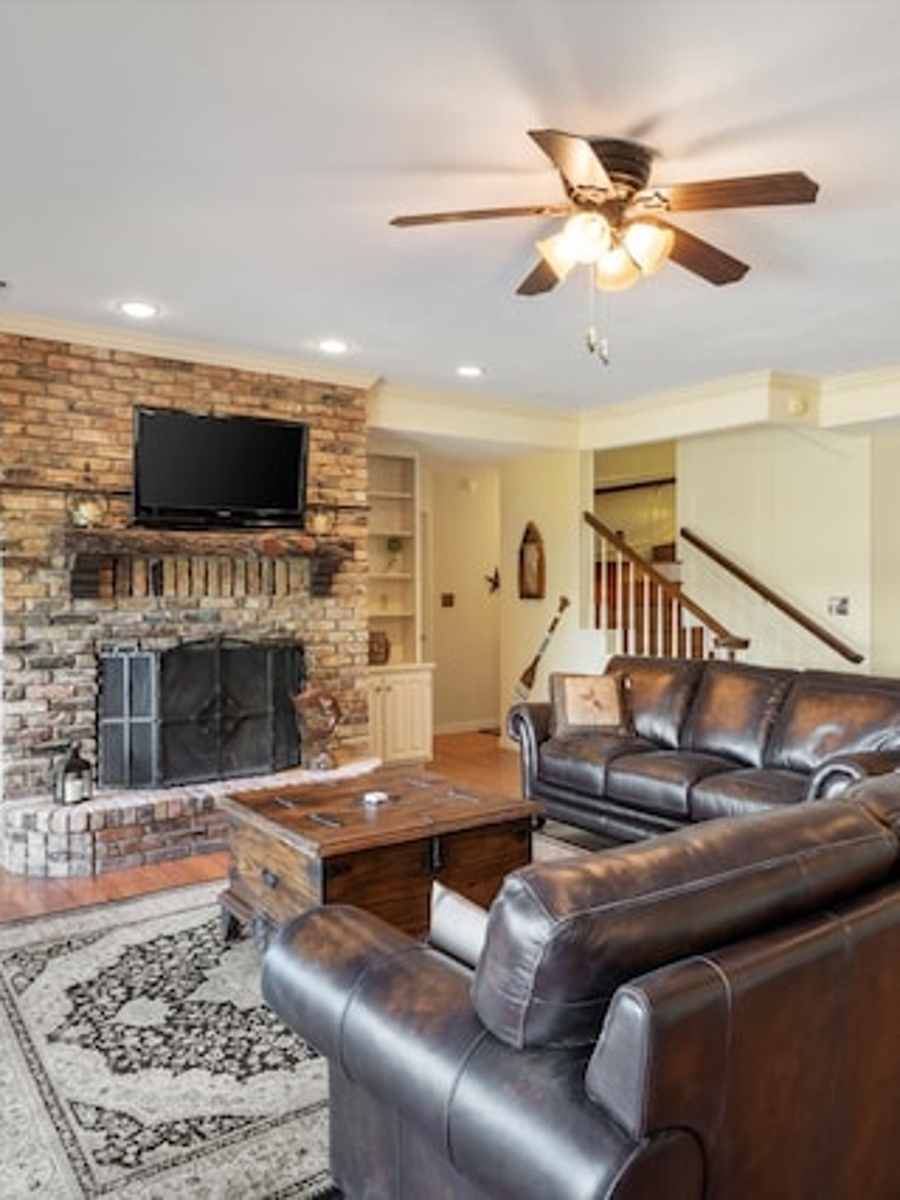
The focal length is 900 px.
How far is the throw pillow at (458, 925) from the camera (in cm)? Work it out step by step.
Endpoints: (436, 881), (471, 970)
True size ≈ 18.6 cm
Size in the image = √((471 − 436)² + (970 − 881)²) = 96 px
Distance from the camera = focal length × true size ÷ size in the image = 900 × 18.6 ÷ 96 = 174.4 cm
